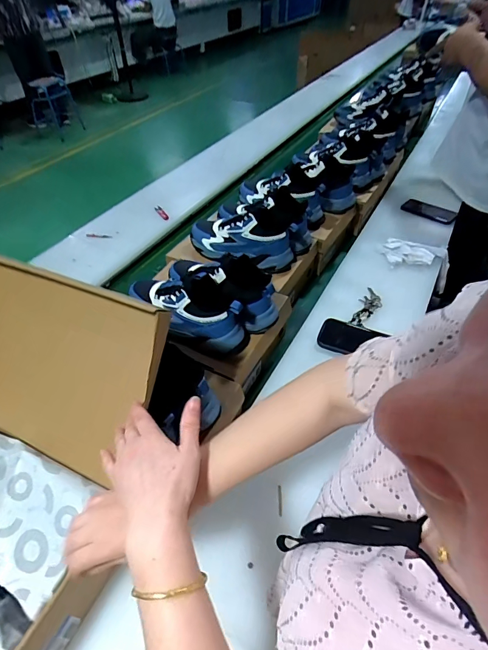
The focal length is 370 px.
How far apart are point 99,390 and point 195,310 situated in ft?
0.675

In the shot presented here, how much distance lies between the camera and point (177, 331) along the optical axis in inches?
27.87

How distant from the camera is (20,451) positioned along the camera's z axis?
499 millimetres

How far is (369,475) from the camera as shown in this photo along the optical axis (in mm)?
291

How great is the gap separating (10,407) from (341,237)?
0.940 meters

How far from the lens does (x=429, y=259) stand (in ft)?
3.354

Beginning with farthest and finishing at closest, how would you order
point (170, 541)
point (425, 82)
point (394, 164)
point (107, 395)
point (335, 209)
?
point (425, 82), point (394, 164), point (335, 209), point (107, 395), point (170, 541)

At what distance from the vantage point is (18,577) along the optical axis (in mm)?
441

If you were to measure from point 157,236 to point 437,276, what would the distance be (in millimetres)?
848

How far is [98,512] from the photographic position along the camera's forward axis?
0.375 m

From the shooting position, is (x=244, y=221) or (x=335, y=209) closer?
(x=244, y=221)

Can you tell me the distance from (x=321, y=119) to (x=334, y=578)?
1.874m

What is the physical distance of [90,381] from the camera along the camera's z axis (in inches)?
22.80

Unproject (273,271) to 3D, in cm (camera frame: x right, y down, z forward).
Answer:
(6.8, -12.6, 88.0)

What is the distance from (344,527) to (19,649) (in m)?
0.380

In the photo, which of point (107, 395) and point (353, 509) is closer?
point (353, 509)

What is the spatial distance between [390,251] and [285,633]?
987mm

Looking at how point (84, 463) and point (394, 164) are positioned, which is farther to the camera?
point (394, 164)

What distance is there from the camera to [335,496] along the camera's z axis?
0.329 m

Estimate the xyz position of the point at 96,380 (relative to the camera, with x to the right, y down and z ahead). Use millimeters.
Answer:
(-235, 89, 579)

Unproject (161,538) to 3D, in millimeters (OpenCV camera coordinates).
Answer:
(-67, 174, 292)

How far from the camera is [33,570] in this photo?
0.441m

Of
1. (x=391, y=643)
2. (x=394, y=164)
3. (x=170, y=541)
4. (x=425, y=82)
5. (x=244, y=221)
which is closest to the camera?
(x=391, y=643)
